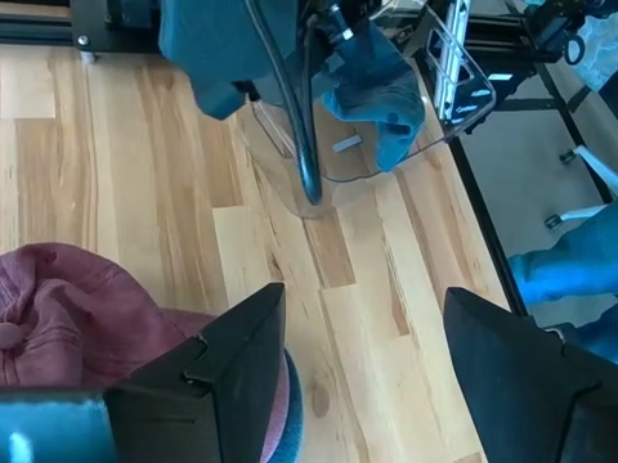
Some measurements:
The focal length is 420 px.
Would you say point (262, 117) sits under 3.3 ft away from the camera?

yes

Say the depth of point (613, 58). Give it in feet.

6.4 ft

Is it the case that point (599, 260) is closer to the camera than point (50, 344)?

no

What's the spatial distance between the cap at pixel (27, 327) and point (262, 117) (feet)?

1.0 ft

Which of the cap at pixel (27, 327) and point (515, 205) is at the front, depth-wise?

the cap at pixel (27, 327)

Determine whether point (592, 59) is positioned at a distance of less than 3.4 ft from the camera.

no

